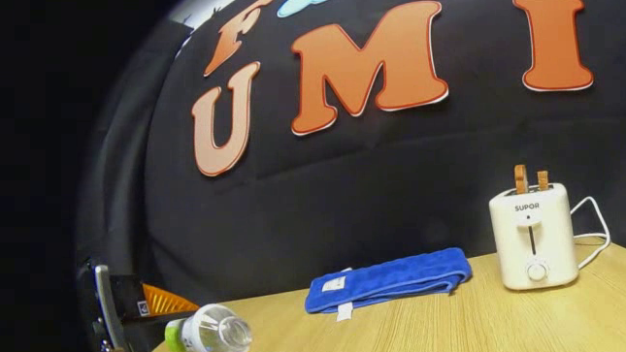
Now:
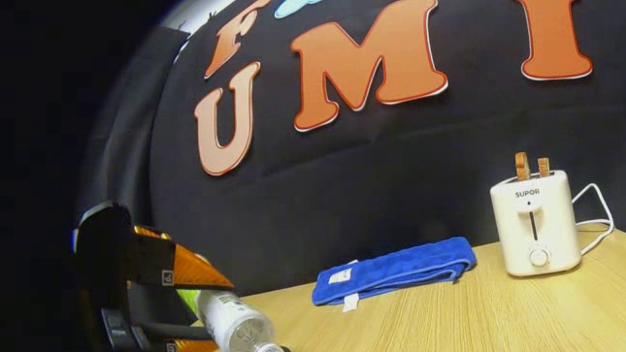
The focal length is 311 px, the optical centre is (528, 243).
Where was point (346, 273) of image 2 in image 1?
[340, 282]
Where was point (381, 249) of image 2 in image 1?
[376, 257]
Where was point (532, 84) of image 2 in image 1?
[533, 95]
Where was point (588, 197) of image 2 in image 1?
[585, 210]
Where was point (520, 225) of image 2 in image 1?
[519, 239]
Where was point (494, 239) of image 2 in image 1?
[491, 250]
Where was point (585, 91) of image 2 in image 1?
[585, 103]
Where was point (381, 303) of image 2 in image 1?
[376, 313]
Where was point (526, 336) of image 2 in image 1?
[525, 351]
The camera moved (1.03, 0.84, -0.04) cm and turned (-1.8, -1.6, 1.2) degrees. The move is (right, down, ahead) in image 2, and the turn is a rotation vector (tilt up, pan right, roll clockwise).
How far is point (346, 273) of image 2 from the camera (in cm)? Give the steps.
In image 1: (340, 282)
Lens distortion: too large to triangulate
Depth ≈ 64.4 cm
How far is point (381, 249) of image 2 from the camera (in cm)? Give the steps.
In image 1: (376, 257)
Lens distortion: too large to triangulate
Depth ≈ 71.2 cm
